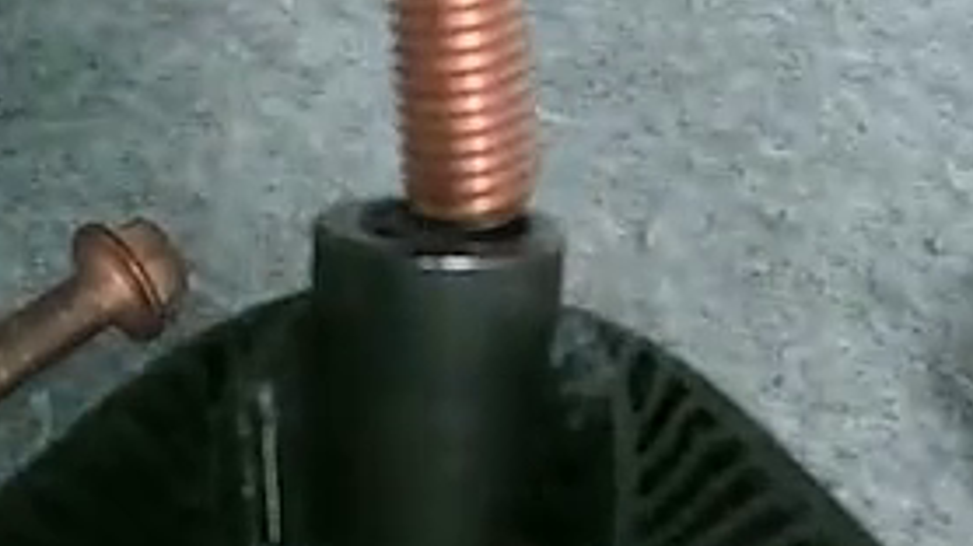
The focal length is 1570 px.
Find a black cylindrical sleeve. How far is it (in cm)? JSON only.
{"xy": [418, 425], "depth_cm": 11.1}
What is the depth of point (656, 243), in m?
0.289
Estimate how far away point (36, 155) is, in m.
0.275
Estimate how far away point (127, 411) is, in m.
0.105
